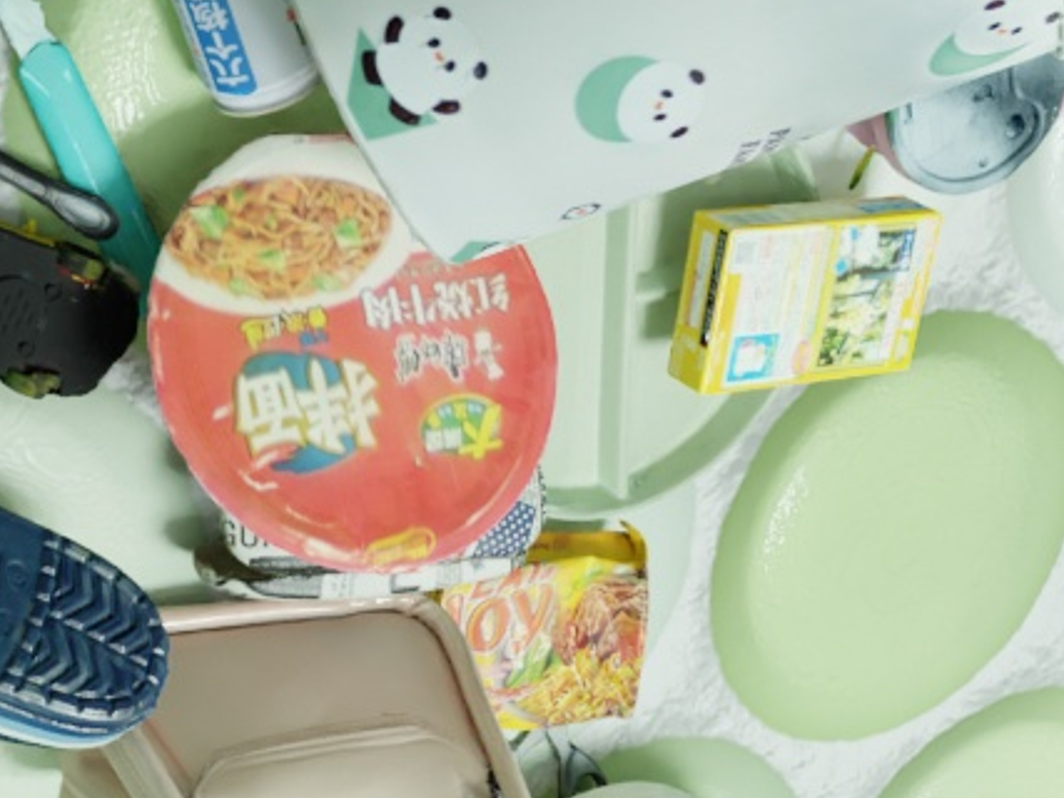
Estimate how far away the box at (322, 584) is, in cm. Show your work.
Endpoints: (202, 573), (542, 524)
True size ≈ 15.9 cm
Apparent size = √((542 - 202)² + (573 - 524)²) = 344 px
Focal length ≈ 2290 px
Depth = focal length × true size / apparent size = 2290 × 15.9 / 344 = 105.8 cm
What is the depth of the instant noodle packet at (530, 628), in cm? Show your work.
Endpoints: (437, 600), (648, 600)
True size ≈ 10.6 cm
Apparent size = 648 - 437 = 211 px
Depth = focal length × true size / apparent size = 2290 × 10.6 / 211 = 115.0 cm
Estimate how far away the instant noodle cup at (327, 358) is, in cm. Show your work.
Endpoints: (344, 137), (344, 578)
True size ≈ 19.1 cm
Apparent size = 578 - 137 = 441 px
Depth = focal length × true size / apparent size = 2290 × 19.1 / 441 = 99.2 cm
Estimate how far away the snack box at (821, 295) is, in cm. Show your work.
Endpoints: (677, 305), (927, 286)
True size ≈ 12.5 cm
Apparent size = √((927 - 677)² + (305 - 286)²) = 251 px
Depth = focal length × true size / apparent size = 2290 × 12.5 / 251 = 114.0 cm
